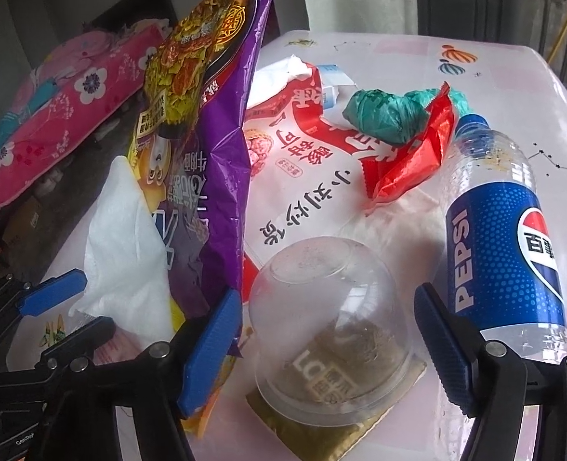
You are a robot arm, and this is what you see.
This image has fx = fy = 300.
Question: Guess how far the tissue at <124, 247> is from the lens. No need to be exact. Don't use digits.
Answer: nineteen centimetres

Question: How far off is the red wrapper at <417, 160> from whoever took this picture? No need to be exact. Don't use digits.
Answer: sixteen centimetres

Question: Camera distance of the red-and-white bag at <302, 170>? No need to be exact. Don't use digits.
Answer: twenty-four centimetres

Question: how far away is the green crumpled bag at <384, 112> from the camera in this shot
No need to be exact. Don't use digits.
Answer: twenty-one centimetres

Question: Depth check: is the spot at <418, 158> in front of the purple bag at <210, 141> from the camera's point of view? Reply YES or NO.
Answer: NO

